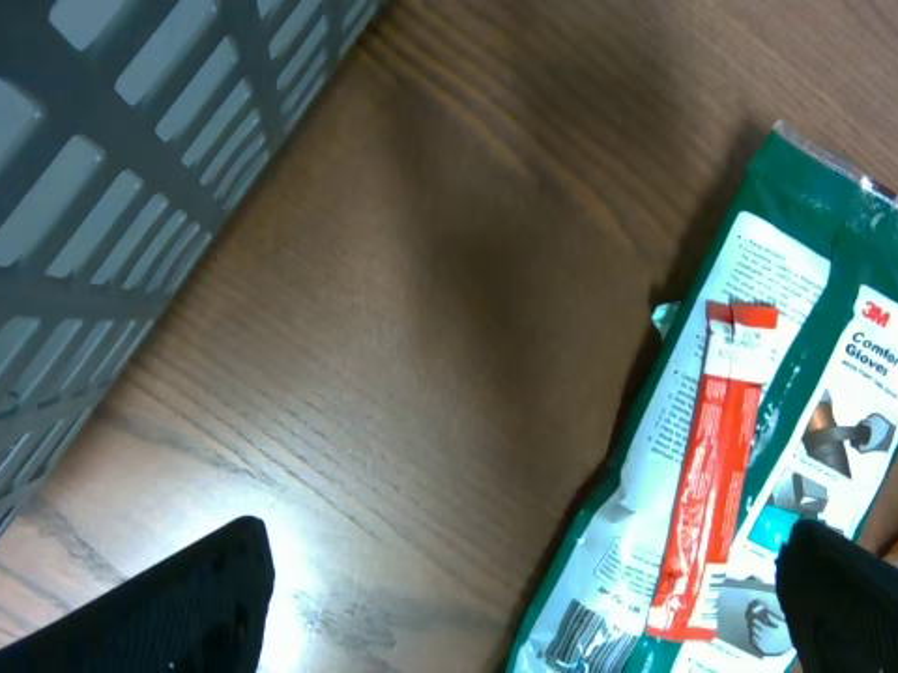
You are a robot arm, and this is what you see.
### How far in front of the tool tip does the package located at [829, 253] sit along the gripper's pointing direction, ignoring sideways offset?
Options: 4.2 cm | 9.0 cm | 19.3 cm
19.3 cm

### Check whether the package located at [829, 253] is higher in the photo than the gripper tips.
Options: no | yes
yes

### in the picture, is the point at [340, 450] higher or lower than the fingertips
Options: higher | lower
higher

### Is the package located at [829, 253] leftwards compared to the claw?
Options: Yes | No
No

